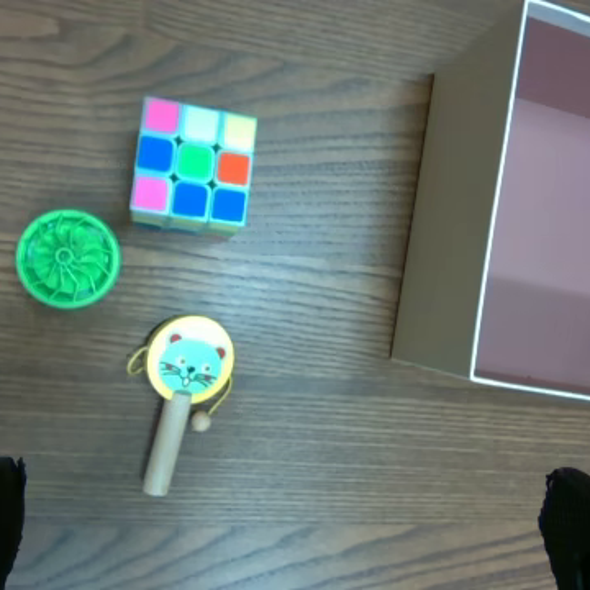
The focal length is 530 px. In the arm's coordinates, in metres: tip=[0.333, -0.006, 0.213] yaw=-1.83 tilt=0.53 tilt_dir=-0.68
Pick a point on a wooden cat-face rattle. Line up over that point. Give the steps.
Wooden cat-face rattle: at (190, 358)
Where the gripper would land: (198, 364)
Error right in the image: about -0.004 m
Error up in the image: about 0.004 m
Image right, in the arm's axes = (cos(yaw), sin(yaw)) = (cos(-1.83), sin(-1.83)) = (-0.256, -0.967)
Image up, in the arm's axes = (-sin(yaw), cos(yaw)) = (0.967, -0.256)
Move = error right * image right + error up * image up = -0.004 * (-0.256, -0.967) + 0.004 * (0.967, -0.256) = (0.005, 0.003) m
New position = tip + move = (0.333, -0.006) + (0.005, 0.003) = (0.338, -0.003) m
Distance to move = sqrt(0.005^2 + 0.003^2) = 0.006 m
Lined up to begin with (within 0.02 m)? 0.006 < 0.02, so yes
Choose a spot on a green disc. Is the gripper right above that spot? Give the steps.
Green disc: at (66, 245)
Where the gripper would land: (198, 364)
Error right in the image: about -0.070 m
Error up in the image: about 0.063 m
Image right, in the arm's axes = (cos(yaw), sin(yaw)) = (cos(-1.83), sin(-1.83)) = (-0.256, -0.967)
Image up, in the arm's axes = (-sin(yaw), cos(yaw)) = (0.967, -0.256)
Move = error right * image right + error up * image up = -0.070 * (-0.256, -0.967) + 0.063 * (0.967, -0.256) = (0.079, 0.052) m
New position = tip + move = (0.333, -0.006) + (0.079, 0.052) = (0.412, 0.046) m
Distance to move = sqrt(0.079^2 + 0.052^2) = 0.095 m
Lined up (within 0.02 m)? 0.095 >= 0.02, so no
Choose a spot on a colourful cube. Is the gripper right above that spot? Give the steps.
Colourful cube: at (194, 161)
Where the gripper would land: (198, 364)
Error right in the image: about -0.006 m
Error up in the image: about 0.102 m
Image right, in the arm's axes = (cos(yaw), sin(yaw)) = (cos(-1.83), sin(-1.83)) = (-0.256, -0.967)
Image up, in the arm's axes = (-sin(yaw), cos(yaw)) = (0.967, -0.256)
Move = error right * image right + error up * image up = -0.006 * (-0.256, -0.967) + 0.102 * (0.967, -0.256) = (0.100, -0.020) m
New position = tip + move = (0.333, -0.006) + (0.100, -0.020) = (0.433, -0.026) m
Distance to move = sqrt(0.100^2 + (-0.020)^2) = 0.102 m
Lined up (within 0.02 m)? 0.102 >= 0.02, so no
